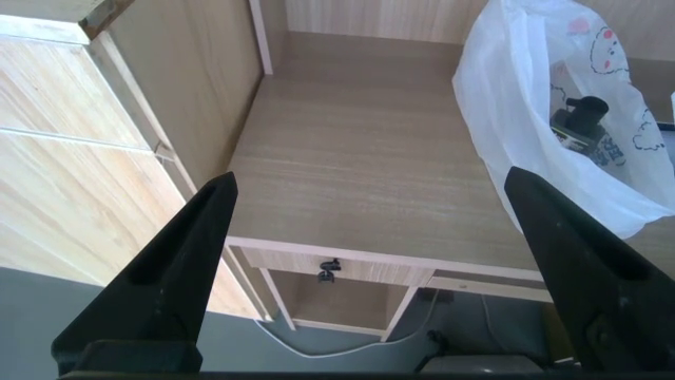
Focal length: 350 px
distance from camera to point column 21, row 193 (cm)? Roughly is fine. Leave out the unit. 51
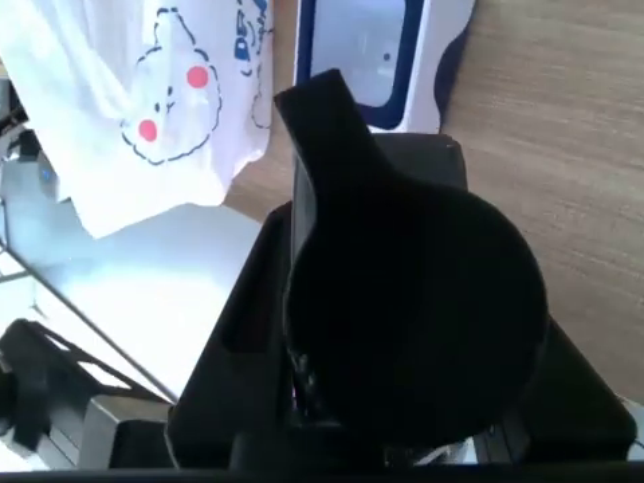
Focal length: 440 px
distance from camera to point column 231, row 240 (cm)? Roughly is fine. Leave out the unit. 161
